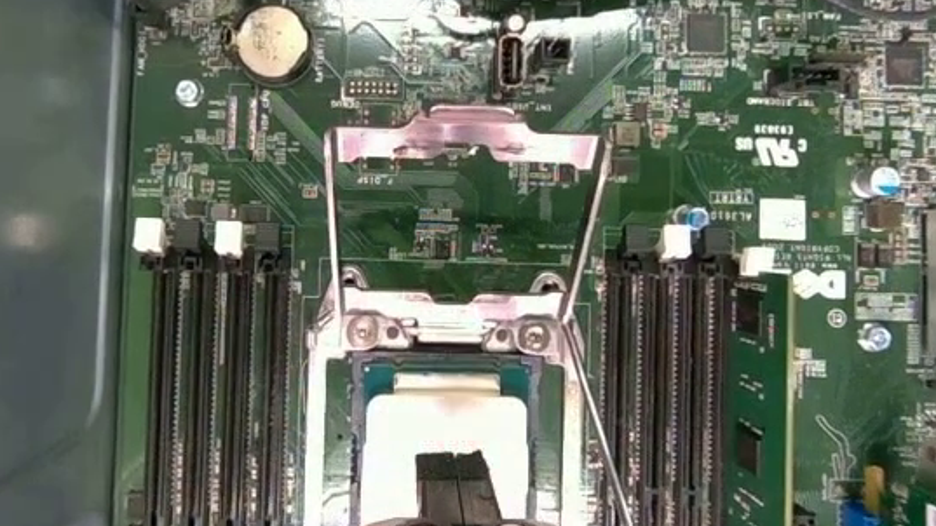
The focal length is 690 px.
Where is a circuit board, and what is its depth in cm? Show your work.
Position in the image: (752, 107)
Endpoints: (126, 276), (921, 276)
Span in pixels = 921 - 126 = 795 px
Real span ≈ 22.4 cm
Distance = focal length * real span / span in pixels = 690 * 22.4 / 795 = 19.4 cm
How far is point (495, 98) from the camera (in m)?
0.196
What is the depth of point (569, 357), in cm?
19.0
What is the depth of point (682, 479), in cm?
18.8
